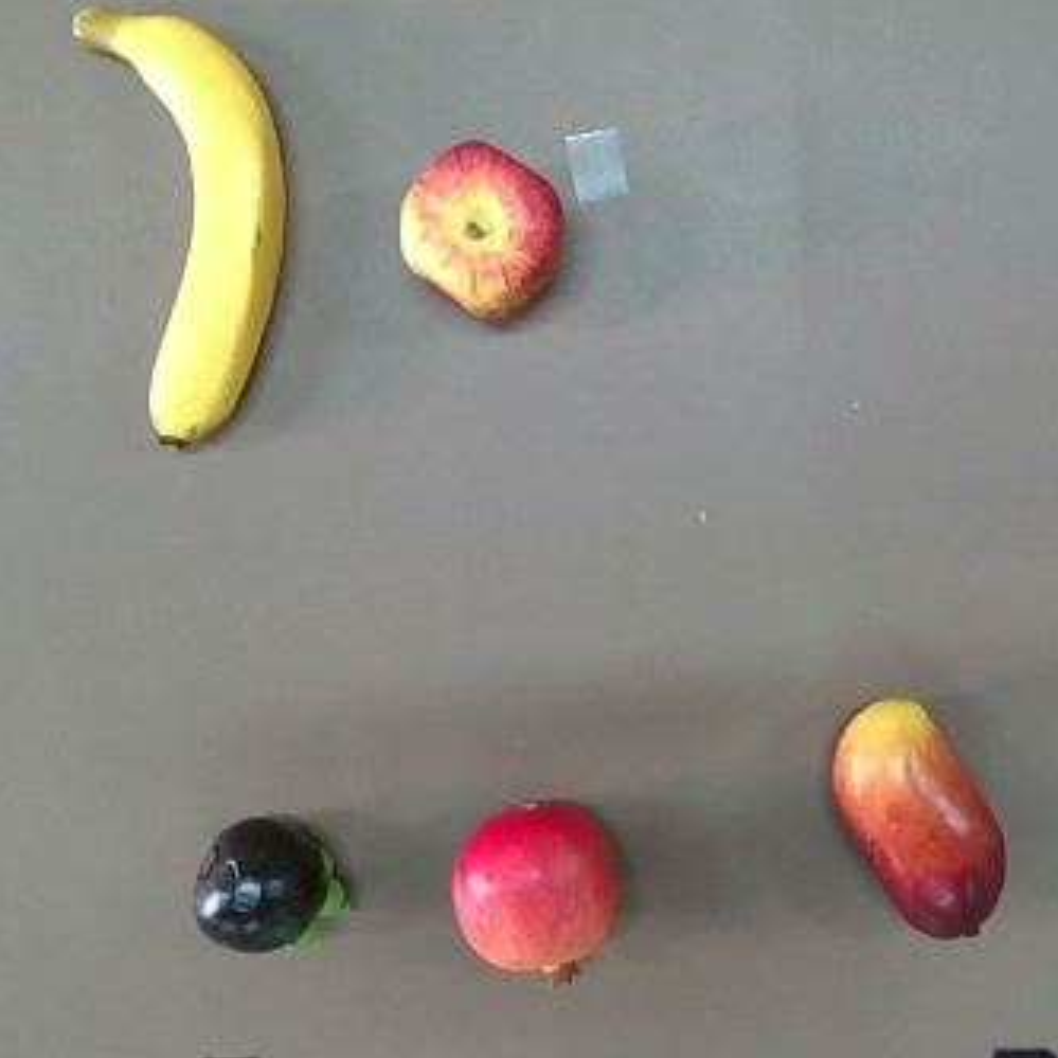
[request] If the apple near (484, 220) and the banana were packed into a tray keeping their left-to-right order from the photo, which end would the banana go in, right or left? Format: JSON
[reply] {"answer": "left"}
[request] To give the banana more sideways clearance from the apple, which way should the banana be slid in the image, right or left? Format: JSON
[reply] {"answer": "left"}
